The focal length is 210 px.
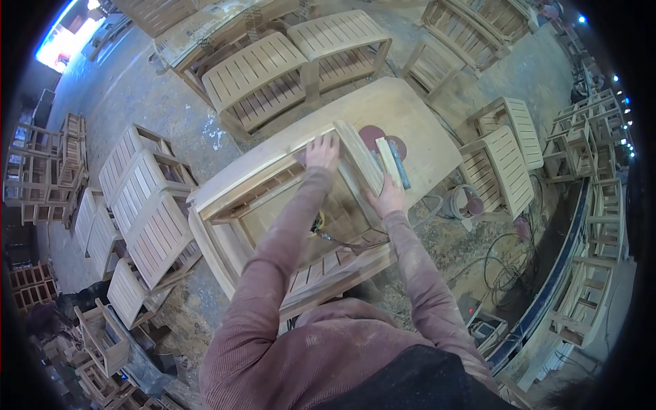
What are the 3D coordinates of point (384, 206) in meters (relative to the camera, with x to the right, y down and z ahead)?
(0.142, -0.001, 0.462)

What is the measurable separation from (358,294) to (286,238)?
42.2cm

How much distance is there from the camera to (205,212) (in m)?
0.496

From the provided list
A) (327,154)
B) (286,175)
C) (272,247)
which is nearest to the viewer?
(272,247)

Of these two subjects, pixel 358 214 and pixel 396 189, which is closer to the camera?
pixel 396 189

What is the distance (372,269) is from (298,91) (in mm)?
1103

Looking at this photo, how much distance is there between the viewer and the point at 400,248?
0.405 meters

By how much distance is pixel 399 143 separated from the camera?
0.794 meters

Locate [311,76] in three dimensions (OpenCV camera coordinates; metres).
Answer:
(-0.054, -0.690, 0.954)

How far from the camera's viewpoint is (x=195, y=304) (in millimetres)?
1268

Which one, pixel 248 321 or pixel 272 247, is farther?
pixel 272 247

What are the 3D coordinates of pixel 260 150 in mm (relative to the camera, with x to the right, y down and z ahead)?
(-255, -237, 829)

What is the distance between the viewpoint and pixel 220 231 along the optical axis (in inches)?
30.83

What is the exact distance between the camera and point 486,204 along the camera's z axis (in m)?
1.138

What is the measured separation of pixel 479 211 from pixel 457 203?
0.194 m

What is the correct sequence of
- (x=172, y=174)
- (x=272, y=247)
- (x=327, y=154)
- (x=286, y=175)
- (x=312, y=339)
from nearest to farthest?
1. (x=312, y=339)
2. (x=272, y=247)
3. (x=327, y=154)
4. (x=286, y=175)
5. (x=172, y=174)

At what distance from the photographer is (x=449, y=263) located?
123.7 centimetres

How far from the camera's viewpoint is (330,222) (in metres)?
0.793

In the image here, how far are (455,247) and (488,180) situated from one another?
1.716 feet

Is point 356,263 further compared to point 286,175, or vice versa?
point 286,175

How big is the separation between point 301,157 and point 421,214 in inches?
40.19

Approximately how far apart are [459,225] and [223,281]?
1.445m

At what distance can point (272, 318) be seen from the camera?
0.781ft
